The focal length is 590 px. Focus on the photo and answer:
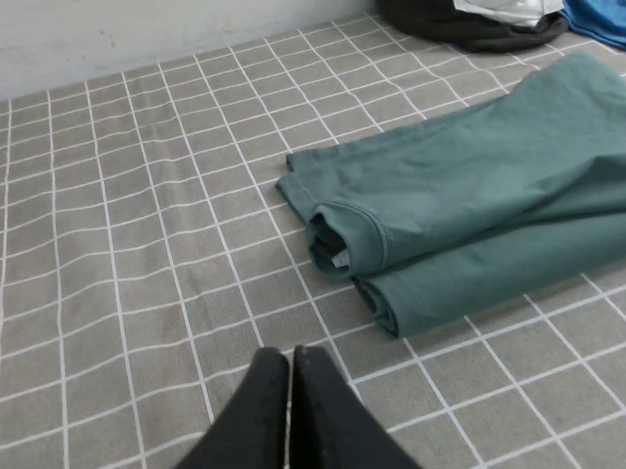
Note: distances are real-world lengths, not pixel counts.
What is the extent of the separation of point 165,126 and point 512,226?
1.279ft

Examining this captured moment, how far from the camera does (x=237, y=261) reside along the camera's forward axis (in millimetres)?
484

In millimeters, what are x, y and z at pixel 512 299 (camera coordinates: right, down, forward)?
(143, 47, 432)

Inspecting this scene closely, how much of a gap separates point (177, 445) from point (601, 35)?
2.093ft

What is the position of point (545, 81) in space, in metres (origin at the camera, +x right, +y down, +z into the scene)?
(0.214, -0.141, 0.562)

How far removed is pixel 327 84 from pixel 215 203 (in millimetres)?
225

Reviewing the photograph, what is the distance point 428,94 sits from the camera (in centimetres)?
64.2

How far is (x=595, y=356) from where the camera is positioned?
39.3cm

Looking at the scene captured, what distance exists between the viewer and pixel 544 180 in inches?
17.61

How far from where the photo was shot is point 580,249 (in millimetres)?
428

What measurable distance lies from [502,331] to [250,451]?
364mm

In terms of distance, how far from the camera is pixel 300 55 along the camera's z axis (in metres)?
0.736

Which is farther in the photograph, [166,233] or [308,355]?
[166,233]

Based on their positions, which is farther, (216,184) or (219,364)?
(216,184)

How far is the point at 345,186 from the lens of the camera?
0.485 meters

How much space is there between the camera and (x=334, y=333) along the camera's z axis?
423mm

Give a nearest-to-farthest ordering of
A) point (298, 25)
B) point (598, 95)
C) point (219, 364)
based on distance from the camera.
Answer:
point (219, 364) → point (598, 95) → point (298, 25)

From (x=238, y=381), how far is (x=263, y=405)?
0.322 m

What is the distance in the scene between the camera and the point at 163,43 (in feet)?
2.493

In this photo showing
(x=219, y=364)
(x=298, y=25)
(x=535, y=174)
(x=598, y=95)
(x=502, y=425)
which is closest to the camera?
(x=502, y=425)

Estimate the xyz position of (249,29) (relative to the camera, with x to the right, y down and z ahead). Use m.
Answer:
(-0.085, -0.273, 0.786)

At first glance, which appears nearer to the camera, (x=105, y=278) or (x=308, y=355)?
(x=308, y=355)

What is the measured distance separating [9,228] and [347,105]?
0.364 metres
